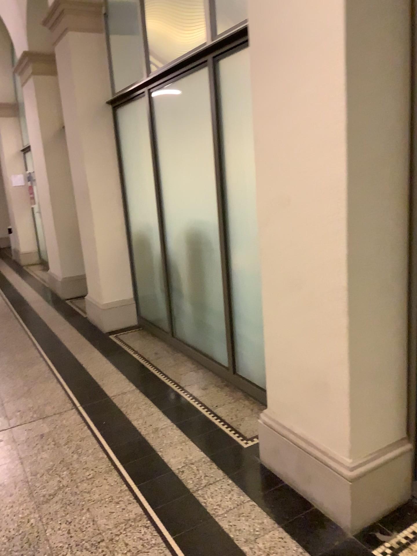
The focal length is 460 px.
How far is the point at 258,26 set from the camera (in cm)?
189

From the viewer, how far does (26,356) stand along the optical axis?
4.09 meters

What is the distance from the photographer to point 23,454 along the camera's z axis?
258 cm

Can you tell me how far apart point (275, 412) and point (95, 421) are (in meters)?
1.24

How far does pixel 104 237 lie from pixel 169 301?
1054 millimetres

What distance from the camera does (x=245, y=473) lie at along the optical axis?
7.45 ft

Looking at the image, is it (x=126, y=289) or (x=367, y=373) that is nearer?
(x=367, y=373)

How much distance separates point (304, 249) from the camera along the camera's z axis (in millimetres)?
1867

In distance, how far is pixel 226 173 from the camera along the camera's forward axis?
9.54ft

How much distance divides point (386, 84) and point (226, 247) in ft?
5.09

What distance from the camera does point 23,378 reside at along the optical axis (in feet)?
11.9

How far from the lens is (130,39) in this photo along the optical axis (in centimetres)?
432

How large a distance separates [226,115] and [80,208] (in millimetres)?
2158

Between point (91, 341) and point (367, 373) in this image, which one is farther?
point (91, 341)

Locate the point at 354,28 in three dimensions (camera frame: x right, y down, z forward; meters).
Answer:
(0.50, -0.83, 1.57)

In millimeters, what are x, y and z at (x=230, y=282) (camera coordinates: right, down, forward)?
(150, 69, 3061)

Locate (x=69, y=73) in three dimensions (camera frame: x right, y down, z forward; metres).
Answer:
(-1.25, -1.79, 4.19)

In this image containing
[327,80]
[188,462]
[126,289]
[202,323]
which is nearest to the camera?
[327,80]

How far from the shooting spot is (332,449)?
191 centimetres

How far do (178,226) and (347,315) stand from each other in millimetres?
2088

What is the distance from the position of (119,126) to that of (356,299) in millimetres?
3373

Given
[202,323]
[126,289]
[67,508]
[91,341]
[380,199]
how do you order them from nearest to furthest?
[380,199] → [67,508] → [202,323] → [91,341] → [126,289]

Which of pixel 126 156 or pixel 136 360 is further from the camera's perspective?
pixel 126 156
